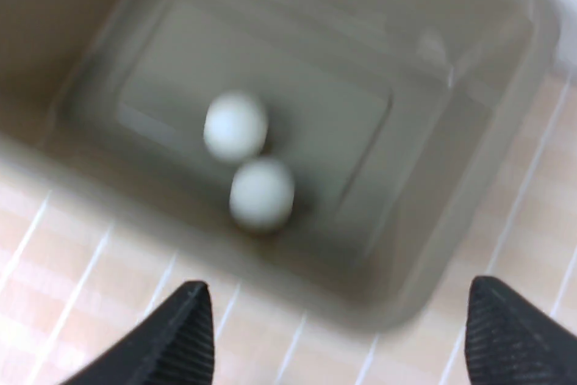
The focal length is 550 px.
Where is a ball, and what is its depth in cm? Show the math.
Position in the image: (236, 117)
Opposite edges: (235, 90), (235, 163)
Apparent size = 163 - 90 = 73 px
Physical size ≈ 4.7 cm
Distance from the camera = focal length * physical size / apparent size = 550 * 4.7 / 73 = 35.4 cm
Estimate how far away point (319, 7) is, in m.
0.382
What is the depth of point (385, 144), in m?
0.373
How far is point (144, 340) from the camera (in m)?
0.089
